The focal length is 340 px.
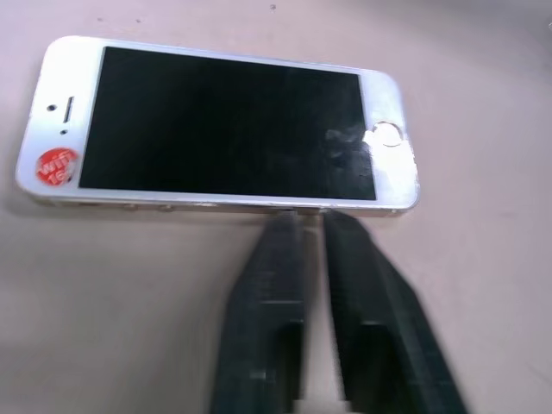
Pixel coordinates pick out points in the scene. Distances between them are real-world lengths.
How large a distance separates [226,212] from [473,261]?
0.263 ft

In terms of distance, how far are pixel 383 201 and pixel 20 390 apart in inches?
4.13

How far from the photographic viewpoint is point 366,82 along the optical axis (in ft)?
0.400

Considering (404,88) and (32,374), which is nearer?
(32,374)

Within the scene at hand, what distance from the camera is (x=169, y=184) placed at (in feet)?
0.308

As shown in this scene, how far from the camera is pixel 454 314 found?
0.330ft

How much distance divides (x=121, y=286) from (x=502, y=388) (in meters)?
0.108

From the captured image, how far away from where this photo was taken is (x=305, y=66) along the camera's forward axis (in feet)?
0.389

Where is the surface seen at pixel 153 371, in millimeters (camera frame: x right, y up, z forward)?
(-28, -38, 77)

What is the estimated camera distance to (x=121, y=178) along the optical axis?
0.303 feet

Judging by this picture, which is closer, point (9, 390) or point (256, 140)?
point (9, 390)

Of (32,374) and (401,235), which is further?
(401,235)

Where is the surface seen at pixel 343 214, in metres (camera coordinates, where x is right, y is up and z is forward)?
(0.020, -0.002, 0.100)

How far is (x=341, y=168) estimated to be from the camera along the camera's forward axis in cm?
10.7

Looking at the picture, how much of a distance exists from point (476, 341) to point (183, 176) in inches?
3.84

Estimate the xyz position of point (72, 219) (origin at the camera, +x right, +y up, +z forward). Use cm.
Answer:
(-5.5, -0.3, 9.1)

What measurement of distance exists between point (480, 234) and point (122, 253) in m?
0.111

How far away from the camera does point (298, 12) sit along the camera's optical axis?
0.132 metres

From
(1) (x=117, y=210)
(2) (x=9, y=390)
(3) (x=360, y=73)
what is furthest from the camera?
(3) (x=360, y=73)

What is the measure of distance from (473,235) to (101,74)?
0.129 meters

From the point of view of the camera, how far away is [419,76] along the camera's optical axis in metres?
0.131

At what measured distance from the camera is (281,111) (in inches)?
4.33

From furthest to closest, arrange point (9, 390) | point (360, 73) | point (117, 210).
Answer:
point (360, 73) → point (117, 210) → point (9, 390)
